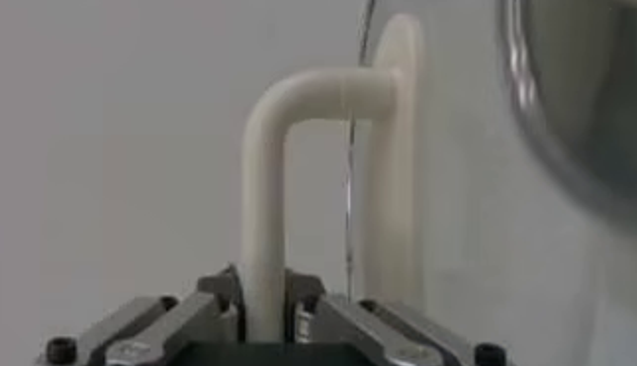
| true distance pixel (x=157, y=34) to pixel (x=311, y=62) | 12.9 cm |
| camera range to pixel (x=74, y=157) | 50.9 cm |
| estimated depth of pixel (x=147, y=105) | 51.5 cm |
